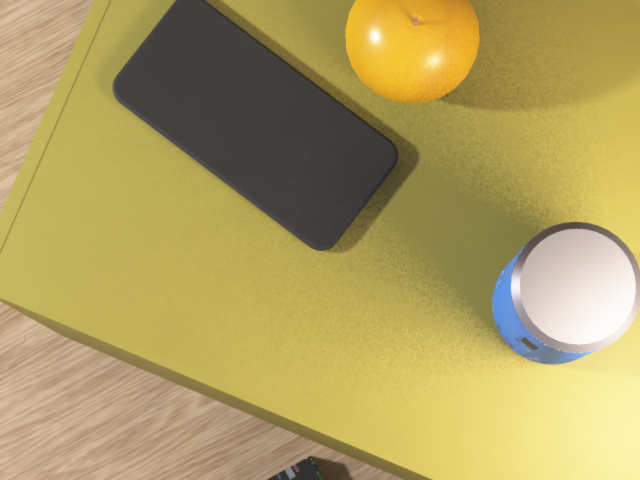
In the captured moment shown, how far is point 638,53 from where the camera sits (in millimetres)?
1210

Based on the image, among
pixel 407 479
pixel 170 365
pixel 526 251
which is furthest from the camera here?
pixel 407 479

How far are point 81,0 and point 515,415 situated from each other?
598 mm

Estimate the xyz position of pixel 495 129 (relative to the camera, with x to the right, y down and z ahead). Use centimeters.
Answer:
(9.8, -6.2, 120.5)

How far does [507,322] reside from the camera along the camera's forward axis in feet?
3.71

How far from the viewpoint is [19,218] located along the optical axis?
1.20 meters

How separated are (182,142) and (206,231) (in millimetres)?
51

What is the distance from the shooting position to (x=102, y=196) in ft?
3.94

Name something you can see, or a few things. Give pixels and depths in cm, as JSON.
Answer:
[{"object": "phone", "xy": [255, 122], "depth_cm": 119.7}]

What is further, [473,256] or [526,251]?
[473,256]

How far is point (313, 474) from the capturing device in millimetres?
1563

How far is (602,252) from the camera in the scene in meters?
1.07

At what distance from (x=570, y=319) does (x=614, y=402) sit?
5.24 inches

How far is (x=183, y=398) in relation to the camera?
1.60 metres

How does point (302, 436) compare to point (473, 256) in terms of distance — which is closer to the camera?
point (473, 256)

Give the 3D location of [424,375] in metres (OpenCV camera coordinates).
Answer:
(0.058, 0.075, 1.190)

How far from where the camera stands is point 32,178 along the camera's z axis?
1.20 m

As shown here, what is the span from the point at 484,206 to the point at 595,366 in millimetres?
108
